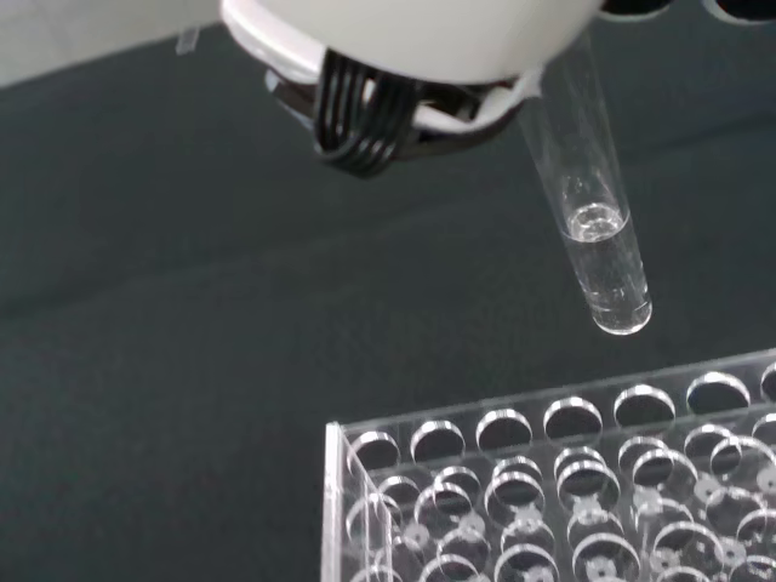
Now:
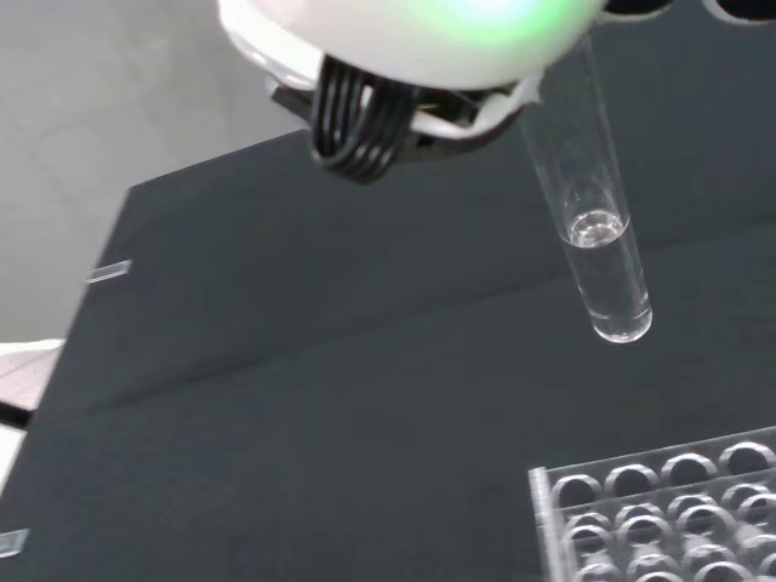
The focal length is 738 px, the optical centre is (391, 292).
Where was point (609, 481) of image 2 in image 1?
[415, 442]
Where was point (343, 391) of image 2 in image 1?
[165, 332]
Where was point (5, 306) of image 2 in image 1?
out of view
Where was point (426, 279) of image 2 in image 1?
[277, 209]
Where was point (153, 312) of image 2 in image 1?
out of view
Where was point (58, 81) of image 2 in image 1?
out of view
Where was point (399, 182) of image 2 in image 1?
[266, 100]
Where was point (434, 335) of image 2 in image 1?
[276, 271]
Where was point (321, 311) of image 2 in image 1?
[157, 241]
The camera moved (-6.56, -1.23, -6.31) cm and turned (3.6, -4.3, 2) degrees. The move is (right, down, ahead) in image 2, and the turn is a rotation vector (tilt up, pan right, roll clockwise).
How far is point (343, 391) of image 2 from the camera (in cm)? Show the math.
Same point in image 1: (165, 332)
Lens distortion: small
With the camera's turn undone = (165, 332) rotated by (-3.6, 4.3, -2) degrees = (226, 384)
Disparity in x = 226 - 343 = -117 px
Pixels from centre = 226 - 391 = -165 px
Depth = (focal length × move right - pixels from centre × move ahead) / disparity = (738 × (-6.56) - (-165) × (-6.31)) / (-117) = (-4841.28 - 1041.15) / (-117) = -5882.43 / (-117) = 50.3 cm
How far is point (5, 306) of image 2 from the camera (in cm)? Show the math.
Same point in image 1: out of view, so can't triangulate
Estimated depth ≈ 154.9 cm
